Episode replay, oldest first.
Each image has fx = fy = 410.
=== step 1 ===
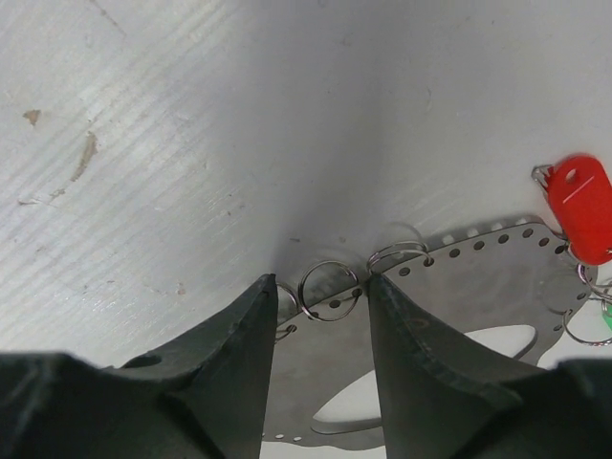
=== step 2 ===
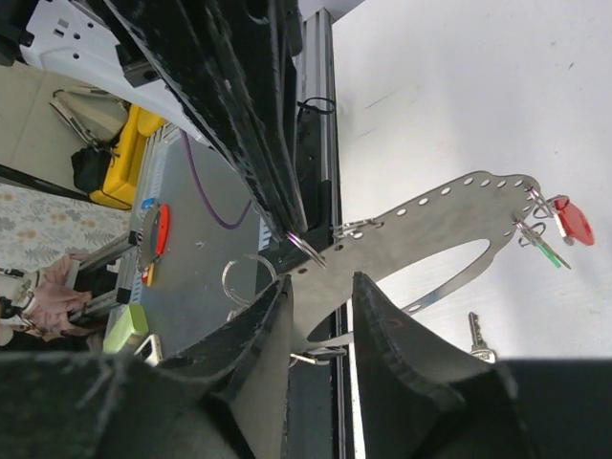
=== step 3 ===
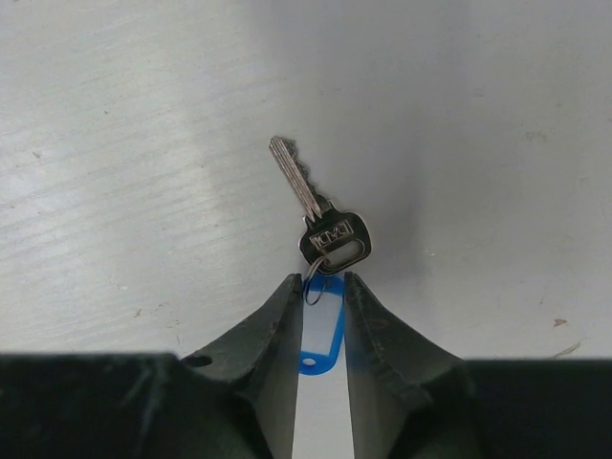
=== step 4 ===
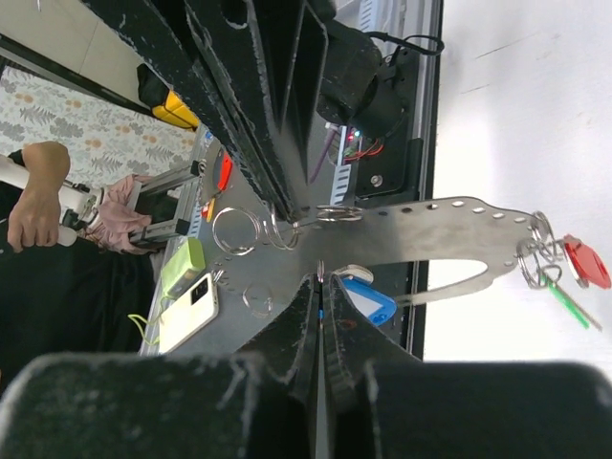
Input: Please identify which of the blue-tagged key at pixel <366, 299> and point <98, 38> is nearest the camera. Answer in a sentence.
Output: The blue-tagged key at pixel <366, 299> is the nearer one.
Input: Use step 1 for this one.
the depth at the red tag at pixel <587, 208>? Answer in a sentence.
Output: The depth is 14.4 cm.
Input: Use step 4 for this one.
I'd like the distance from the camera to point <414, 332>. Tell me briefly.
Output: Somewhere near 39.6 cm.
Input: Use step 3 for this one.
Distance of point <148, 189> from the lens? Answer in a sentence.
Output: The depth is 14.6 cm.
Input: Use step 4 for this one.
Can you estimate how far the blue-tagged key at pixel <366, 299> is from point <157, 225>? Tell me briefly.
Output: Around 78.4 cm.
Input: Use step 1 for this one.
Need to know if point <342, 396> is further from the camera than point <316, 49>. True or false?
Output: True
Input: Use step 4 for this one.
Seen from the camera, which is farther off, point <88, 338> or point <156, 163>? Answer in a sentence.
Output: It would be point <156, 163>.
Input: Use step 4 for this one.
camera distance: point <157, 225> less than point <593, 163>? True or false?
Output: False
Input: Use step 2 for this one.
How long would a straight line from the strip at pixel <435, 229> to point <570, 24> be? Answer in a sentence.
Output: That's roughly 34.0 cm.
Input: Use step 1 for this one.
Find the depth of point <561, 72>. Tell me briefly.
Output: Close to 12.3 cm.
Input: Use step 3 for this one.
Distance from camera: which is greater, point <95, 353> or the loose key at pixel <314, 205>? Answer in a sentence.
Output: My answer is point <95, 353>.
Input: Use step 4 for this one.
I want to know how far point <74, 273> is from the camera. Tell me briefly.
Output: Depth: 97.2 cm.
